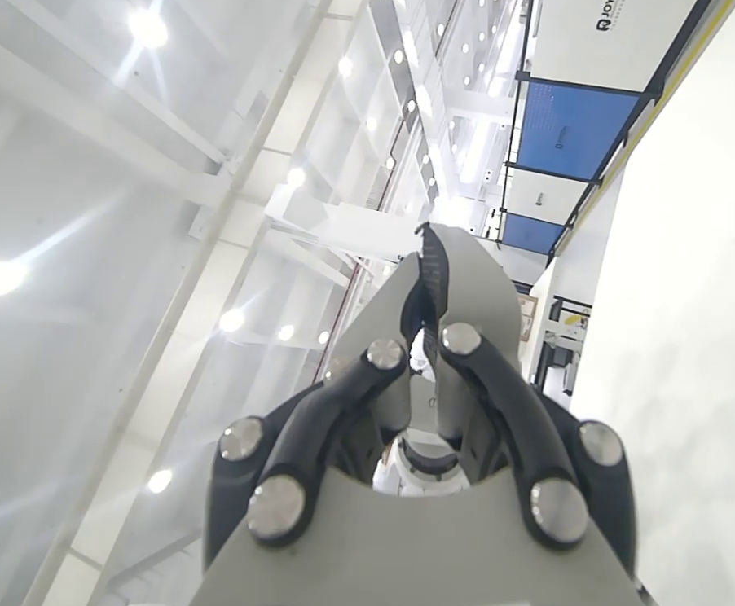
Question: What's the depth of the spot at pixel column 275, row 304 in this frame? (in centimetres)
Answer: 765.0 centimetres.

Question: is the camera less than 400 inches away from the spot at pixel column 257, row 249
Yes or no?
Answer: Yes.

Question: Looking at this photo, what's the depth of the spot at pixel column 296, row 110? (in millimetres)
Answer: 6462 millimetres.

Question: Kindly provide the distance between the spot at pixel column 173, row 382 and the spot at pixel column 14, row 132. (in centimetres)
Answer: 381.6 centimetres.

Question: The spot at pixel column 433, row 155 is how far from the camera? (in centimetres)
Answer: 775.1 centimetres.

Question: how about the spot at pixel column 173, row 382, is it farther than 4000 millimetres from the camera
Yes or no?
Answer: Yes.

